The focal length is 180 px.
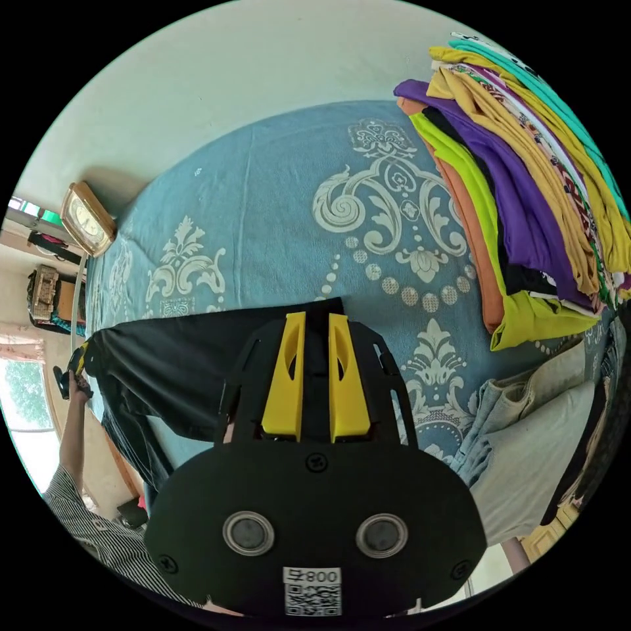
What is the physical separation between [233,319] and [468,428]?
31.0cm

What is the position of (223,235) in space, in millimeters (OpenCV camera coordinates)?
(-141, -124, 234)

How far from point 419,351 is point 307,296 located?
13.0 centimetres

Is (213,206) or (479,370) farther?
(213,206)

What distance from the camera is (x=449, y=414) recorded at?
0.492 ft

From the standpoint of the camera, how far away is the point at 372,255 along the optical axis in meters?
0.185

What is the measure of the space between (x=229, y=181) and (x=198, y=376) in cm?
32.1

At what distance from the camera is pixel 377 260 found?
0.600 feet

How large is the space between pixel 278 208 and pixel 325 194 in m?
0.065

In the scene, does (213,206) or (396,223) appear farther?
(213,206)

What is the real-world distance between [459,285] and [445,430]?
156mm

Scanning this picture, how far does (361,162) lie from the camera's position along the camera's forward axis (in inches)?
7.69

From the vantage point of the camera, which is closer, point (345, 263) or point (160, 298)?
point (345, 263)

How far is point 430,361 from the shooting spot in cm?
16.2

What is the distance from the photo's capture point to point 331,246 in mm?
195

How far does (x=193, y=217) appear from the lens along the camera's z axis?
0.844ft

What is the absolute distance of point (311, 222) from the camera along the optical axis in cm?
20.4

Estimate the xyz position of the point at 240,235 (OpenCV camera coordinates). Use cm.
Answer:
(-10.7, -11.6, 22.6)

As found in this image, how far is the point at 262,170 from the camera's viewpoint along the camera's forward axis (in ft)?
0.751

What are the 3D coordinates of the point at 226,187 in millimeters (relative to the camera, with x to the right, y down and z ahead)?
(-157, -226, 243)

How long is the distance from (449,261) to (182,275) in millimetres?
379
